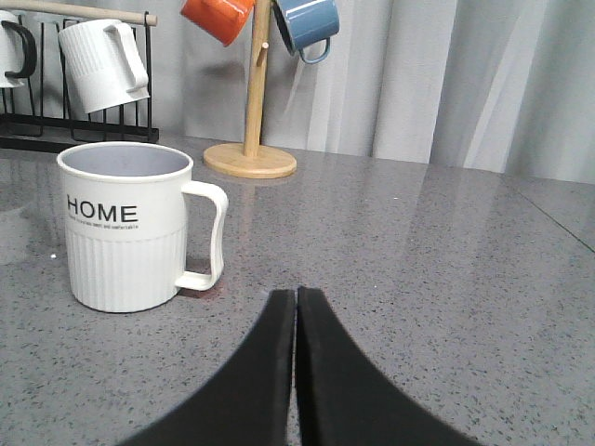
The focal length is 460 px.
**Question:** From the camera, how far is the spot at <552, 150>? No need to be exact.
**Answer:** I'd say 75 cm.

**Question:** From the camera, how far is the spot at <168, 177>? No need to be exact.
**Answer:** I'd say 28 cm.

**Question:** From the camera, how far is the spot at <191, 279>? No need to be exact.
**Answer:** I'd say 33 cm.

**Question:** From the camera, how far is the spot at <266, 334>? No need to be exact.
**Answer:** I'd say 9 cm.

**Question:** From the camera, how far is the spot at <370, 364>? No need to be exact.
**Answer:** I'd say 8 cm.

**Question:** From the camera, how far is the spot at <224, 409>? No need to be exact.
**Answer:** I'd say 6 cm.

